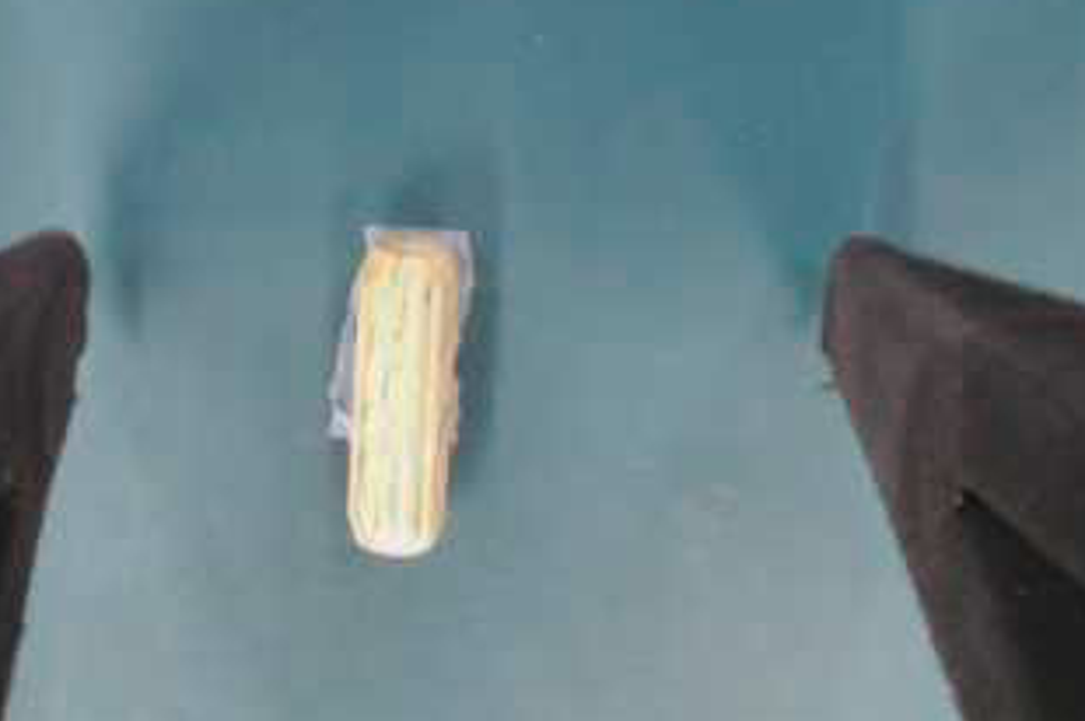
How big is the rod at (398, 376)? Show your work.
Physical size ≈ 2.2 cm
Endpoints: (380, 554), (414, 230)
Size in the image = sqrt((414 - 380)^2 + (554 - 230)^2) = 326 px
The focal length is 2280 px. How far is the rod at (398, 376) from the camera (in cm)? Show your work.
Distance from the camera = focal length * physical size / size in the image = 2280 * 2.2 / 326 = 15.4 cm
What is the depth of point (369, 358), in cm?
15.1
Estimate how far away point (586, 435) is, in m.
0.162
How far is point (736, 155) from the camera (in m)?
0.156
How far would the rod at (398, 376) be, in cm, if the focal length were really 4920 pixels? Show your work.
Distance from the camera = focal length * physical size / size in the image = 4920 * 2.2 / 326 = 33.2 cm
